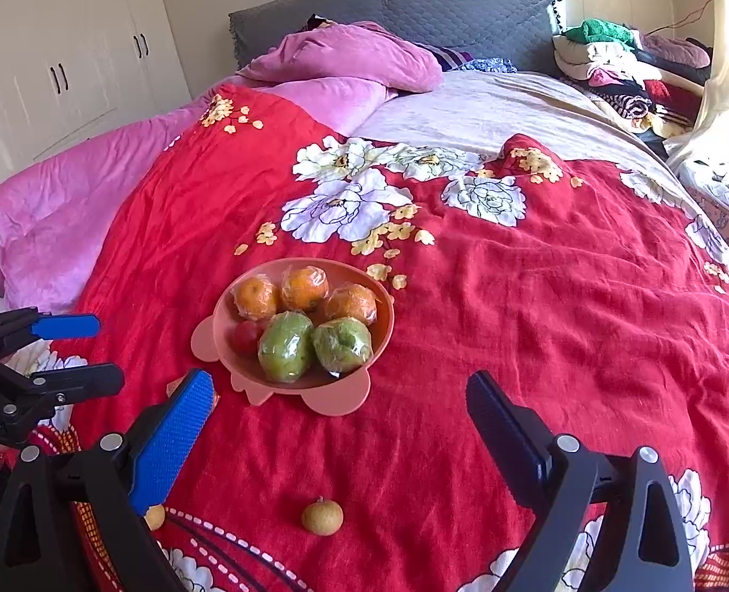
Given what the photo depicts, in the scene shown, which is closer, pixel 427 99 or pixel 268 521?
pixel 268 521

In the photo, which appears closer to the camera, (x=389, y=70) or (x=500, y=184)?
(x=500, y=184)

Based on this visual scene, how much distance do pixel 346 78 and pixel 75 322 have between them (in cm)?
82.6

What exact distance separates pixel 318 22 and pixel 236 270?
190.6 cm

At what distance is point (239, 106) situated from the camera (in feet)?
1.46

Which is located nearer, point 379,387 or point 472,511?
point 472,511

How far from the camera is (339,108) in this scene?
0.61 meters

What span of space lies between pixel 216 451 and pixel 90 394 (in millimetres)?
106

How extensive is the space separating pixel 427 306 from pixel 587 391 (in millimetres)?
147

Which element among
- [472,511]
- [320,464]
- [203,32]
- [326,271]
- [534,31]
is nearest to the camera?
[472,511]

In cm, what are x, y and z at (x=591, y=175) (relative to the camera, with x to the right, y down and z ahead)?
(36.6, -18.5, 40.8)

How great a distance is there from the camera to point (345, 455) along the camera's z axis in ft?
0.62

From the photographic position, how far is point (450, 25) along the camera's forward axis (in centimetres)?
134.7

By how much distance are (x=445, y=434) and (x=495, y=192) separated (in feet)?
1.00

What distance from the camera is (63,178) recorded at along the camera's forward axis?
34.0 centimetres

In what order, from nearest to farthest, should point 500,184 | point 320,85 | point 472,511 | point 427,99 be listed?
point 472,511 < point 500,184 < point 320,85 < point 427,99

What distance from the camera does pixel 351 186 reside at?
413 millimetres

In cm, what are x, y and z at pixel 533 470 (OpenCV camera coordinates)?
(4.3, 4.4, 6.7)

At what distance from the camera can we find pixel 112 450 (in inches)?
2.32

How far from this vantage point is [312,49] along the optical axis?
70.4 centimetres

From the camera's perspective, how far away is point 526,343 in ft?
0.75

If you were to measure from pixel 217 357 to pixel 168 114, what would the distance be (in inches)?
19.91

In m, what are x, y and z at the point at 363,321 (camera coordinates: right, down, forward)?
(-0.001, 0.020, 0.255)
